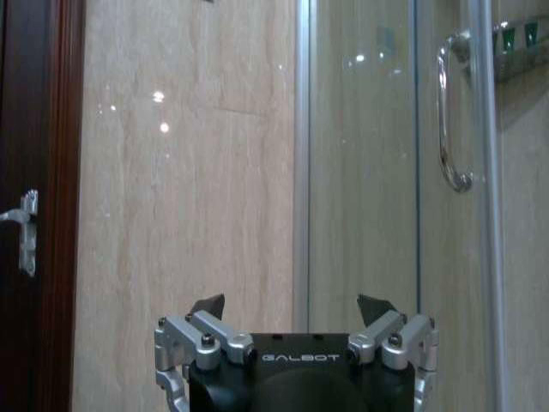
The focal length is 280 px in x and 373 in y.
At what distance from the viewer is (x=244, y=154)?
0.738 meters

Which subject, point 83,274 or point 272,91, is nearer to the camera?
point 83,274

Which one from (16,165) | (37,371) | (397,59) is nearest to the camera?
(397,59)

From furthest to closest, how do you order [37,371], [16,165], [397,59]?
[16,165] > [37,371] > [397,59]

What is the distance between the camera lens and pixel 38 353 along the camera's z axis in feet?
1.900

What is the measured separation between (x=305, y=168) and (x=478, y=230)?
1.500ft

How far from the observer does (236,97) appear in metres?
0.737

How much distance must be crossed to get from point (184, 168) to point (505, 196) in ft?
3.813

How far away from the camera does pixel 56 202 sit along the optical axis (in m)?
0.588

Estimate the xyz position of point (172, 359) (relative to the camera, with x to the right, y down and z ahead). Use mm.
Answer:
(-56, 62, 154)

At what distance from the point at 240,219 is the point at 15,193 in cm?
53.1

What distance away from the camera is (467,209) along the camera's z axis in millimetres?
368

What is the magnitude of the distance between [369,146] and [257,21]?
436mm

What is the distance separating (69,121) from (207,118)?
0.965ft

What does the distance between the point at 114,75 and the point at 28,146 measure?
0.250 metres

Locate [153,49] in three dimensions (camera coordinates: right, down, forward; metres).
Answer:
(-0.296, -0.293, 0.677)

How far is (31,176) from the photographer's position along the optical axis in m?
0.670

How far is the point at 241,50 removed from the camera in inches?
29.38

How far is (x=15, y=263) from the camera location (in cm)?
65.8

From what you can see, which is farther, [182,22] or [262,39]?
[262,39]

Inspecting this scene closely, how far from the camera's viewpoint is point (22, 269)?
0.660 metres

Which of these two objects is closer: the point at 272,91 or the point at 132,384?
the point at 132,384

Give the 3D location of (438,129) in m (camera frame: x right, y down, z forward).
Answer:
(0.227, -0.084, 0.384)
